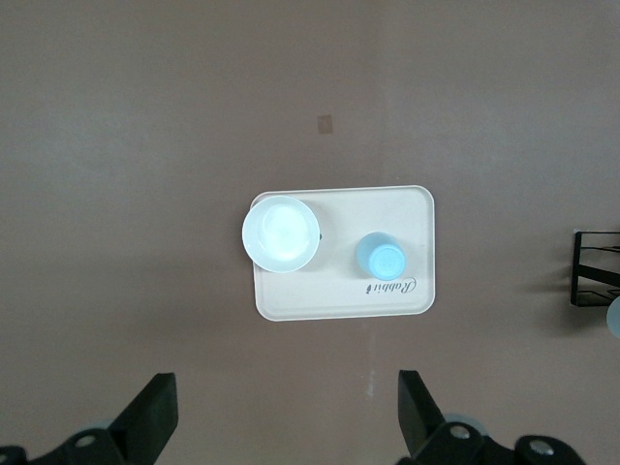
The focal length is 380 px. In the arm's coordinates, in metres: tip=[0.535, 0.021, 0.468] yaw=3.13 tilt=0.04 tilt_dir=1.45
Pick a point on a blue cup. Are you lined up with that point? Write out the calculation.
Blue cup: at (380, 254)
Going straight down, the gripper lands at: (308, 239)
Error right in the image ≈ 0.107 m
Error up in the image ≈ -0.016 m
Image right, in the arm's axes = (cos(yaw), sin(yaw)) = (cos(3.13), sin(3.13)) = (-1.000, 0.012)
Image up, in the arm's axes = (-sin(yaw), cos(yaw)) = (-0.012, -1.000)
Move = error right × image right + error up × image up = 0.107 × (-1.000, 0.012) + (-0.016) × (-0.012, -1.000) = (-0.107, 0.017) m
Goal = tip + move = (0.535, 0.021) + (-0.107, 0.017) = (0.428, 0.038) m
Distance to move = √((-0.107)² + 0.017²) = 0.108 m
Lined up (within 0.02 m)? 0.108 ≥ 0.02, so no
